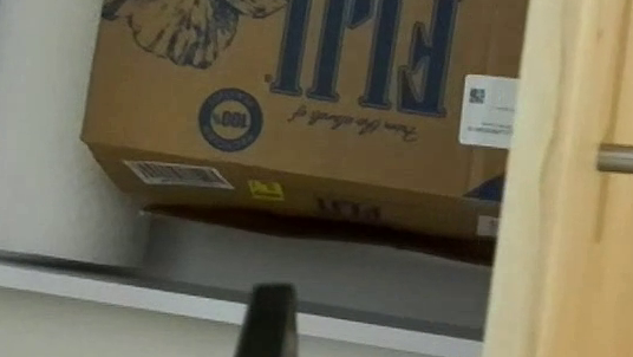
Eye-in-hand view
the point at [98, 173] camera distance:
76.4 centimetres
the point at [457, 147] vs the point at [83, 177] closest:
the point at [457, 147]
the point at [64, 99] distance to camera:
76.7 centimetres
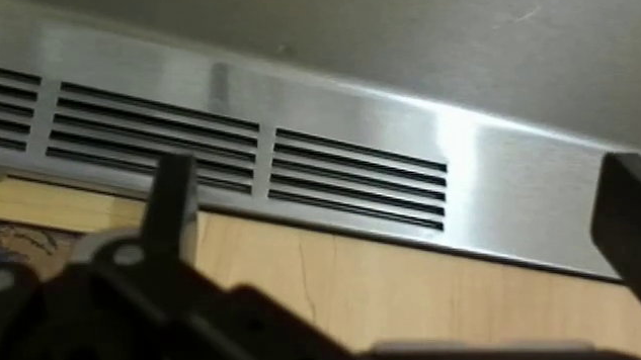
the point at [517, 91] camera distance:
33.0 centimetres
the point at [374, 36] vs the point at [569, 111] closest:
the point at [374, 36]
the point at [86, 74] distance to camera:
27.6 centimetres
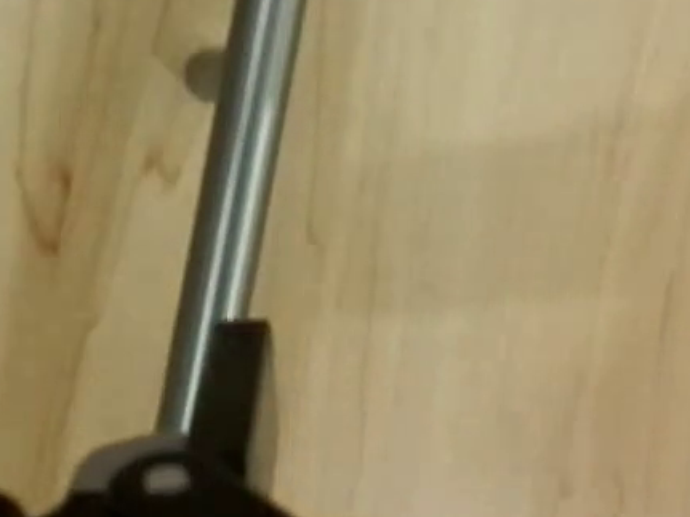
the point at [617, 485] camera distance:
26.8 centimetres
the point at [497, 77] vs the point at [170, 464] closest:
the point at [170, 464]
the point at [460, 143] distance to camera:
24.3 centimetres
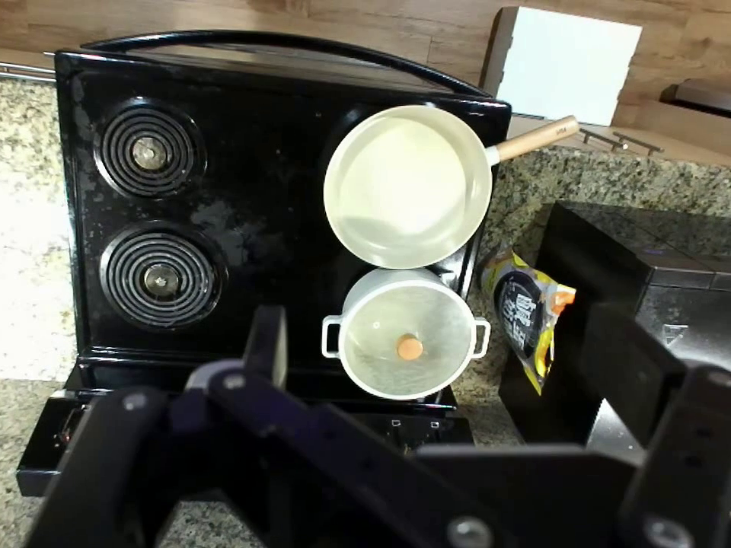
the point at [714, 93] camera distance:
163.4 centimetres
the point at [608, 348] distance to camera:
15.2 centimetres
